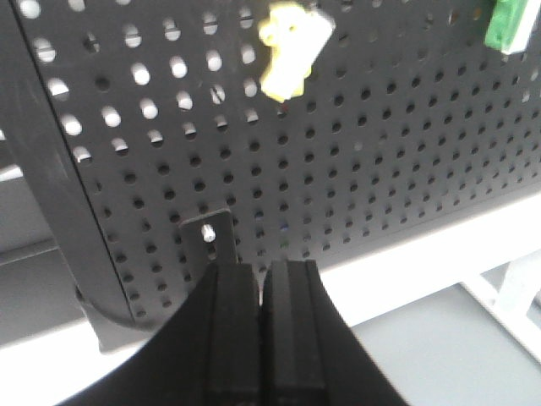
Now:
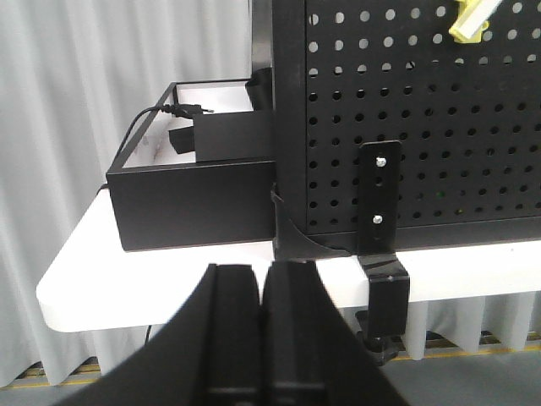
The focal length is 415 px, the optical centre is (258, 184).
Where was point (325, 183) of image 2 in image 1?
[143, 272]
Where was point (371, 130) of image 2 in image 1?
[189, 205]
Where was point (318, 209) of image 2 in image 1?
[142, 299]
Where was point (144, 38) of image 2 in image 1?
out of view
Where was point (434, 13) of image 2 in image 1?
[241, 61]
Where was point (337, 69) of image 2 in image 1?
[120, 146]
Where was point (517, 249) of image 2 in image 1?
[368, 270]
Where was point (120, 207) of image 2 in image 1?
out of view
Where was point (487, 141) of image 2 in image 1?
[326, 185]
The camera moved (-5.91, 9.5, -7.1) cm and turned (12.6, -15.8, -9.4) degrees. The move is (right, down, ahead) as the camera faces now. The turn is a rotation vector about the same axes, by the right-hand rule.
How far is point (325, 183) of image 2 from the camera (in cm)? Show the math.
Same point in image 1: (143, 272)
Lens distortion: small
With the camera's turn undone = (143, 272) rotated by (-12.6, 15.8, 9.4) degrees = (236, 356)
Shift in y = 356 − 183 = 173 px
Pixels from centre = 356 − 184 = 172 px
Depth = (focal length × move down − pixels from centre × move ahead) / shift = (415 × 9.5 − 172 × (-7.1)) / 173 = (3942.5 − (-1221.2)) / 173 = 5163.7 / 173 = 29.8 cm
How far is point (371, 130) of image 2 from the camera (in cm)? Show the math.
Same point in image 1: (189, 205)
Lens distortion: small
With the camera's turn undone = (189, 205) rotated by (-12.6, 15.8, 9.4) degrees = (294, 296)
Shift in y = 296 − 130 = 166 px
Pixels from centre = 296 − 184 = 112 px
Depth = (focal length × move down − pixels from centre × move ahead) / shift = (415 × 9.5 − 112 × (-7.1)) / 166 = (3942.5 − (-795.2)) / 166 = 4737.7 / 166 = 28.5 cm
